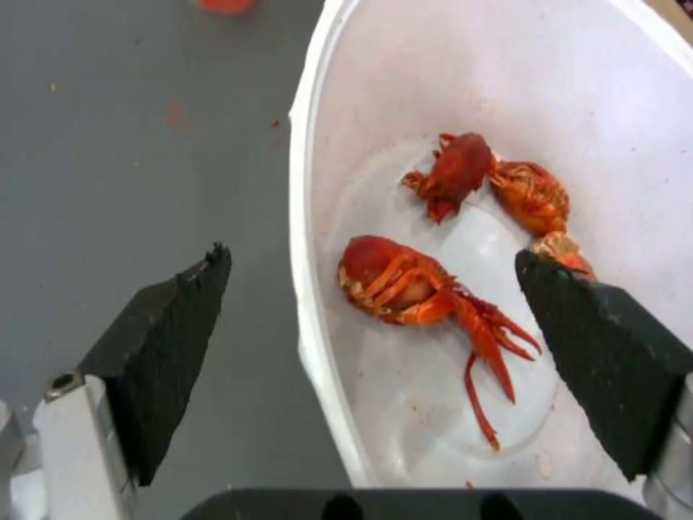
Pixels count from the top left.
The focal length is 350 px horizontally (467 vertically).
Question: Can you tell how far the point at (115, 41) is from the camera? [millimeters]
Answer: Looks like 198 millimeters.

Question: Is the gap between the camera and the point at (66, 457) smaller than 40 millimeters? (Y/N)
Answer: N.

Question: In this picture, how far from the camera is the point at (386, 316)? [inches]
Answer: Maybe 6.7 inches.

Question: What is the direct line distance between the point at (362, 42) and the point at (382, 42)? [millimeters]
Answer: That's roughly 19 millimeters.

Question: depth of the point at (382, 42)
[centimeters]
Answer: I'd estimate 16.0 centimeters.

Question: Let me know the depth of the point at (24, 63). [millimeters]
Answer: Estimated at 181 millimeters.

